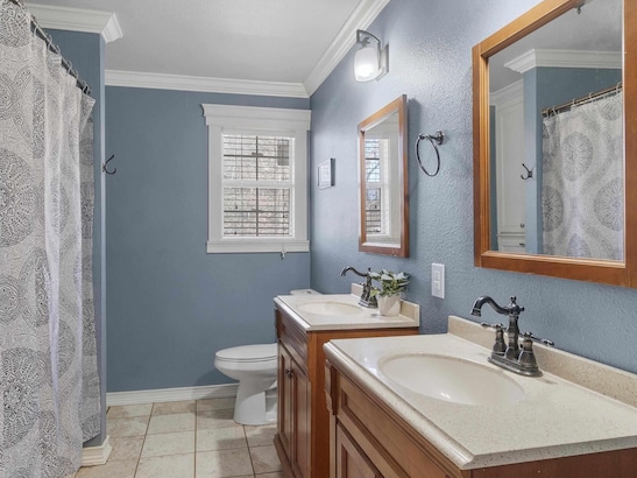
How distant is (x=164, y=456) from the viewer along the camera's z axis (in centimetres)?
242

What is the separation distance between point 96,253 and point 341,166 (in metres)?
1.54

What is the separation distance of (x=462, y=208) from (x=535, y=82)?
47 cm

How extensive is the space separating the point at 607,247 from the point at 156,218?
2.88 meters

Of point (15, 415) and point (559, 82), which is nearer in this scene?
point (559, 82)

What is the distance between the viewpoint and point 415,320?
1.84 meters

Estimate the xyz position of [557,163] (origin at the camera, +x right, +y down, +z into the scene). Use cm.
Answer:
(62, -20, 115)

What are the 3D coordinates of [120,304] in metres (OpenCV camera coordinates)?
(-1.46, 0.49, 3.13)

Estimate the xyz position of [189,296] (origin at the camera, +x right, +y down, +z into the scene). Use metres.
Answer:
(-0.99, 0.44, 3.27)

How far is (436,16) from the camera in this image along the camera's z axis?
5.50 ft

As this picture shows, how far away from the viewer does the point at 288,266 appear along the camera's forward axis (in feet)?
11.4

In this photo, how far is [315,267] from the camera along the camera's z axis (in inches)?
134

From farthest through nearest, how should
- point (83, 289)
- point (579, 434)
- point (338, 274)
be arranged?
1. point (338, 274)
2. point (83, 289)
3. point (579, 434)

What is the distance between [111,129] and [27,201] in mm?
1809

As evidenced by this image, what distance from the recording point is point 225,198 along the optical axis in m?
3.39

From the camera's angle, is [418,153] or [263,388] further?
[263,388]

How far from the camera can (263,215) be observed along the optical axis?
350 centimetres

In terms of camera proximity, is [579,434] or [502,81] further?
[502,81]

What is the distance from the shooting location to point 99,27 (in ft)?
7.50

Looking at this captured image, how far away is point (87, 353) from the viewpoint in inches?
89.8

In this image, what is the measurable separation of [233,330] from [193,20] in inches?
85.3

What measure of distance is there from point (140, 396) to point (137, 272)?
93 centimetres

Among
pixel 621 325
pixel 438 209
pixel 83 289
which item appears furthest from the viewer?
pixel 83 289
